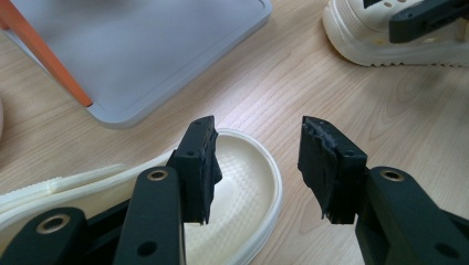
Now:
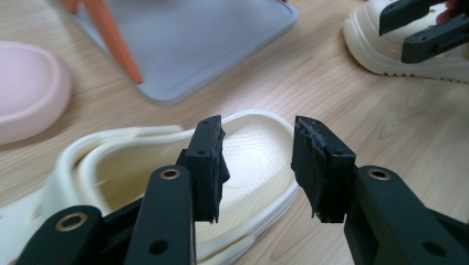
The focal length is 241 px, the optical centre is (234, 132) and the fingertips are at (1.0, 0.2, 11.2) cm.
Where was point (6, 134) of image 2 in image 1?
out of view
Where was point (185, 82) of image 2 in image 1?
[143, 98]
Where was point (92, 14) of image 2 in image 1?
[16, 32]
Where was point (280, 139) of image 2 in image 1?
[251, 160]
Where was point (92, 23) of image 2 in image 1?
[22, 41]
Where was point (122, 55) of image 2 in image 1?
[60, 77]
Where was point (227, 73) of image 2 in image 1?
[194, 82]
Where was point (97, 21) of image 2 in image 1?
[24, 39]
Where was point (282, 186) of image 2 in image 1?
[258, 215]
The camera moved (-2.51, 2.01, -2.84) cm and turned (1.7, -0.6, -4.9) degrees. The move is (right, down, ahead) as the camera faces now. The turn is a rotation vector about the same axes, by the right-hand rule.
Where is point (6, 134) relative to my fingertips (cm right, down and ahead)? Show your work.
In image 1: out of view, so can't triangulate
Estimated depth ~ 17.5 cm
Right of the camera ~ -16.8 cm
Down from the camera ~ 0.1 cm
Offset = (right, down, depth) - fingertips = (-16.8, 0.1, 17.5) - (1.0, 0.2, 11.2) = (-17.8, -0.1, 6.3) cm
Would closing now pinch that exact spot? no
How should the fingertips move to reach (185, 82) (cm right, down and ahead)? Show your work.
In image 1: (143, 98)
Lens distortion: small
Without the rotation = (143, 98) rotated by (-1.7, 0.6, 4.9) degrees = (149, 98)
Disparity in x = 149 - 185 = -36 px
Pixels from centre = 149 - 234 = -85 px
Depth = (focal length * move right - pixels from centre * move ahead) / disparity = (241 * (-2.51) - (-85) * (-2.84)) / (-36) = (-604.91 - 241.4) / (-36) = -846.31 / (-36) = 23.5 cm
Right of the camera = (x - centre x) * depth / focal length = (185 - 234) * 23.5 / 241 = -4.8 cm
Down from the camera = (y - centre y) * depth / focal length = (82 - 132) * 23.5 / 241 = -4.9 cm
Offset = (right, down, depth) - fingertips = (-4.8, -4.9, 23.5) - (1.0, 0.2, 11.2) = (-5.8, -5.1, 12.3) cm
Would closing now pinch that exact spot? no
